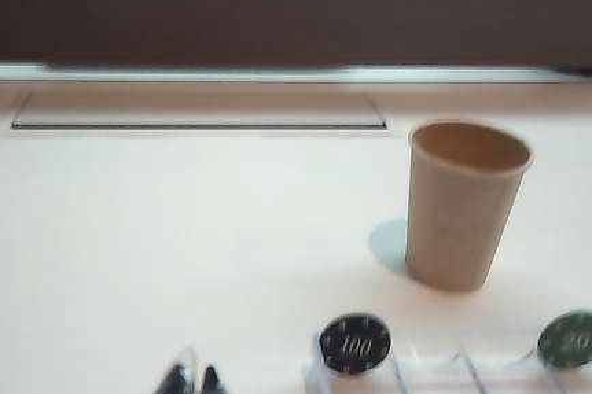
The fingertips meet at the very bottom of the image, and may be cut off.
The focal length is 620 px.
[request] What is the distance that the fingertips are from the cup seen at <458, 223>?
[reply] 309 millimeters
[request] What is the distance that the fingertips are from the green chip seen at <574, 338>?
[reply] 308 millimeters
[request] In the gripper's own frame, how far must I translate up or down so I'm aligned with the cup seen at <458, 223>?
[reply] down 144 millimeters
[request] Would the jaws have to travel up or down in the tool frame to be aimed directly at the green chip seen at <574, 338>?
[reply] down
